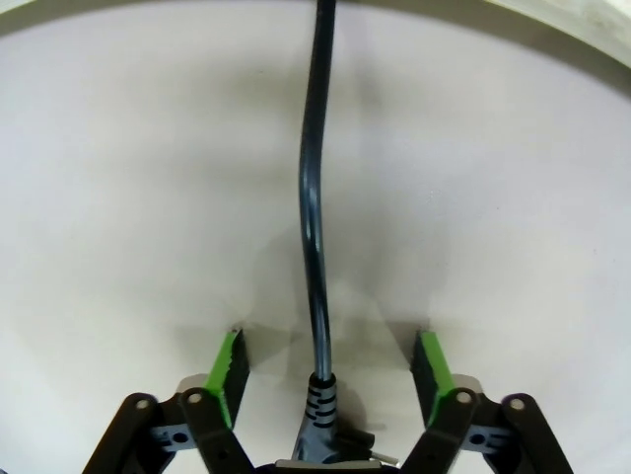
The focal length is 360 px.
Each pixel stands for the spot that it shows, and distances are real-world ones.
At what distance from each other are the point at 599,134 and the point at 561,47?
0.042m

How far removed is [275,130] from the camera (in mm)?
124

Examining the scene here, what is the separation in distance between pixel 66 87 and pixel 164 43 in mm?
51

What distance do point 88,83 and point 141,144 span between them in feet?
0.129

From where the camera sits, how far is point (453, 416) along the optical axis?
8.7 centimetres

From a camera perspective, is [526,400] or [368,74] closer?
[526,400]

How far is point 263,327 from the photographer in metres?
0.148

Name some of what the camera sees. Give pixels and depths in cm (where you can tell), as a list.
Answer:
- table [119, 197]: 13.3 cm
- cable [314, 227]

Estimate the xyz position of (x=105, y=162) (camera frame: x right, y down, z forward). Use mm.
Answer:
(-88, -34, 128)

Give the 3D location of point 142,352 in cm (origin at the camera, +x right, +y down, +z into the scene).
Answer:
(-8.5, 5.2, 15.6)

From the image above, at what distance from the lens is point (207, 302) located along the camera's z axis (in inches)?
5.74

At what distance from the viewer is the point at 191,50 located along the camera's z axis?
11.4 cm

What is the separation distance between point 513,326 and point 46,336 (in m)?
0.245

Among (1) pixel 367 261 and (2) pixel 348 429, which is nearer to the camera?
(1) pixel 367 261

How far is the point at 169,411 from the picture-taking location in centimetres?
9.3

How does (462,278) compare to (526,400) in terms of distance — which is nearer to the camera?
(526,400)

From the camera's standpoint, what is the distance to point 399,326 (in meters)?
0.147

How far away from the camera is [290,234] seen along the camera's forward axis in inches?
5.34
